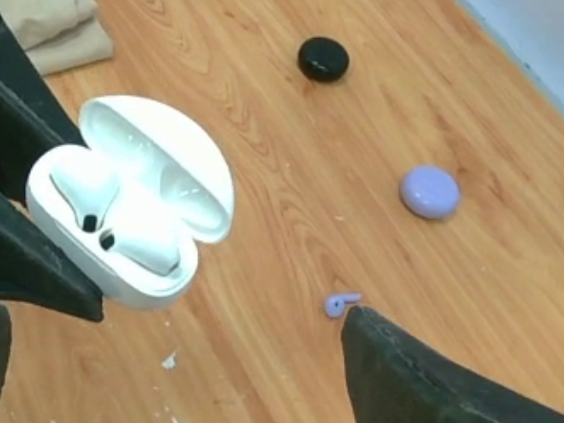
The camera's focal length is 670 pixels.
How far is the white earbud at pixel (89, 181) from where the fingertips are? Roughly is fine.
Distance is 4 cm.
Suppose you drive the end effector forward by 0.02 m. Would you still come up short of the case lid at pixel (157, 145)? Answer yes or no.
yes
